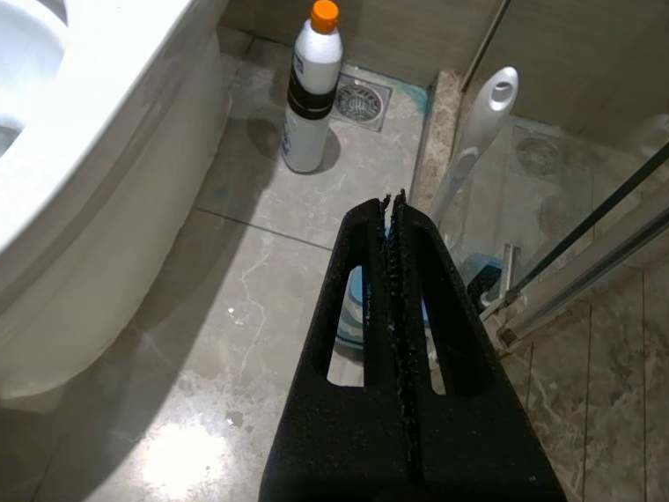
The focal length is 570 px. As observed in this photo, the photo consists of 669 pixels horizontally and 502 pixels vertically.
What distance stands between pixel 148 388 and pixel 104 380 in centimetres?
5.4

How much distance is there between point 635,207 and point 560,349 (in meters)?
0.546

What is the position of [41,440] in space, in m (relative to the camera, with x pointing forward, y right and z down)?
(0.641, -0.334, 0.217)

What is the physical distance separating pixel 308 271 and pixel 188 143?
0.238 m

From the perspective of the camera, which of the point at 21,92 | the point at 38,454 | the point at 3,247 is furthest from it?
the point at 38,454

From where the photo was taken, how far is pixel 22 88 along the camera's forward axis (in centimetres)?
53.9

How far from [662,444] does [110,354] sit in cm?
74.1

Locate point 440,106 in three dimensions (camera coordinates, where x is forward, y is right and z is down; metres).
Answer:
(0.923, 0.174, -0.237)

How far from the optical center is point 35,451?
63.4 centimetres

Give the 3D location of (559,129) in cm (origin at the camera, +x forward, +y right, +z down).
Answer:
(97.6, 38.9, -21.1)

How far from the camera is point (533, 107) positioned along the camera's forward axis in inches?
37.01

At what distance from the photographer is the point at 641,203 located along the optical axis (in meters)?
0.293

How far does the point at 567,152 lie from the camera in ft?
3.171

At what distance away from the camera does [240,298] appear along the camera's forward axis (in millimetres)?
761

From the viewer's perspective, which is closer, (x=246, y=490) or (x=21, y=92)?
(x=21, y=92)

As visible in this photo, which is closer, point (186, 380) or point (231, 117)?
point (186, 380)

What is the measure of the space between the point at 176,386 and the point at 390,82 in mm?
620

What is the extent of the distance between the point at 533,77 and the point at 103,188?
72.0 cm

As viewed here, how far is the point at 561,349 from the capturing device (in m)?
0.794

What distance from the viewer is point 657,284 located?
884 millimetres

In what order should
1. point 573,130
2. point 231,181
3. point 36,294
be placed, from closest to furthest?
point 36,294
point 231,181
point 573,130

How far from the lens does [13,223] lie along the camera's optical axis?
1.083 feet

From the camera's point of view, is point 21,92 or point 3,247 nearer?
point 3,247
